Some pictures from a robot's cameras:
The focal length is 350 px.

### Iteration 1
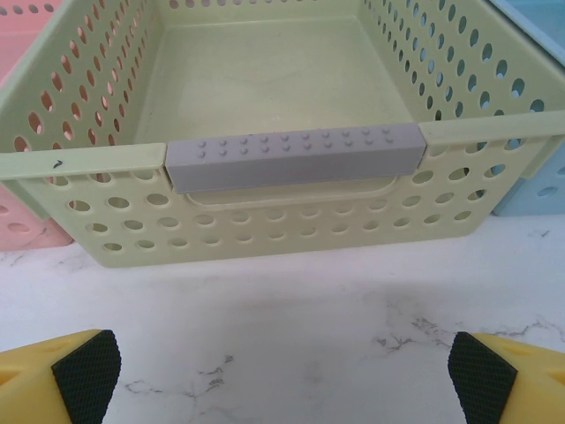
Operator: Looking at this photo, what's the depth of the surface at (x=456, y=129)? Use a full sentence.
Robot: From the viewpoint of this photo, the surface at (x=456, y=129) is 0.116 m away.
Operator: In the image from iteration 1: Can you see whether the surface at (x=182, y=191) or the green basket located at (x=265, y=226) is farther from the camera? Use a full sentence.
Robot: Of the surface at (x=182, y=191) and the green basket located at (x=265, y=226), the more distant from the viewpoint is the green basket located at (x=265, y=226).

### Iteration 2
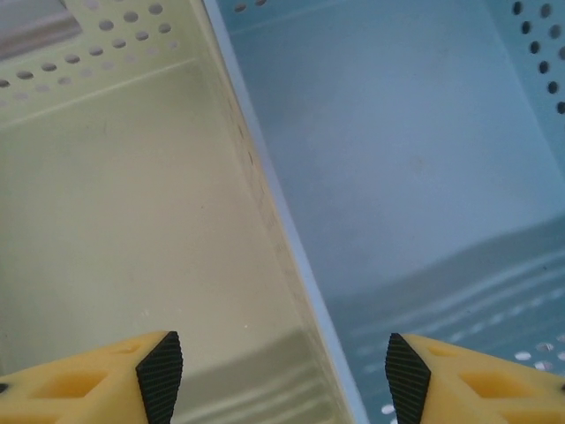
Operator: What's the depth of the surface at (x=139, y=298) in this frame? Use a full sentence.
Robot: In this image, the depth of the surface at (x=139, y=298) is roughly 0.228 m.
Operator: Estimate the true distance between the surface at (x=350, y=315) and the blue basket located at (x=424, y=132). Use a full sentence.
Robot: In the real scene, the surface at (x=350, y=315) and the blue basket located at (x=424, y=132) are separated by 0.137 m, point to point.
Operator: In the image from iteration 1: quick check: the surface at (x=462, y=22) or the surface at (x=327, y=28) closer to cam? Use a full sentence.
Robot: Between the surface at (x=462, y=22) and the surface at (x=327, y=28), the one more in the foreground is the surface at (x=462, y=22).
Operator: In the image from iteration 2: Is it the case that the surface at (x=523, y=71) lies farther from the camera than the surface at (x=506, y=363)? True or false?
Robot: True

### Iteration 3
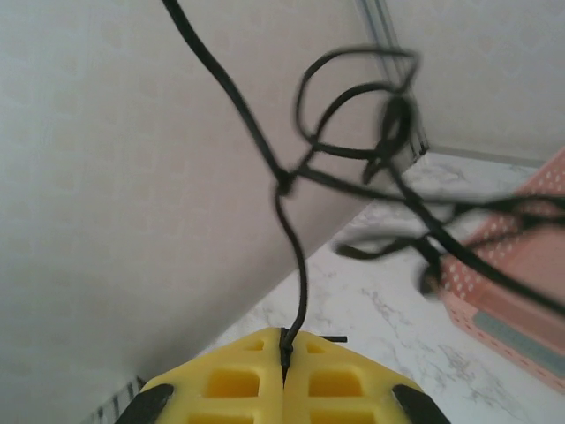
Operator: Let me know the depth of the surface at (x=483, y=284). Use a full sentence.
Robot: The camera depth at the surface at (x=483, y=284) is 0.421 m.
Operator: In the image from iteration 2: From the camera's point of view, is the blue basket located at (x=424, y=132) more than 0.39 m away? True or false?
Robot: False
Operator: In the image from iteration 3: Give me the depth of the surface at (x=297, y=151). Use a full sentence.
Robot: Looking through the camera, the surface at (x=297, y=151) is about 0.641 m away.
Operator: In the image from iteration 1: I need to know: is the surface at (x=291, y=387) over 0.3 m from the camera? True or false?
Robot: False
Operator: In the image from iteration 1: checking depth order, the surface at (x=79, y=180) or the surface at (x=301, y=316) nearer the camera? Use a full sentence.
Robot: When the surface at (x=79, y=180) and the surface at (x=301, y=316) are compared by distance to the camera, the closer is the surface at (x=79, y=180).
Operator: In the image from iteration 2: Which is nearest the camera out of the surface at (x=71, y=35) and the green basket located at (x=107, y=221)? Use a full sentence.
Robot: Between the surface at (x=71, y=35) and the green basket located at (x=107, y=221), the one closer to the camera is the surface at (x=71, y=35).
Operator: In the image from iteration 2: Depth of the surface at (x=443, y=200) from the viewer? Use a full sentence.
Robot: The range from the camera to the surface at (x=443, y=200) is 0.240 m.
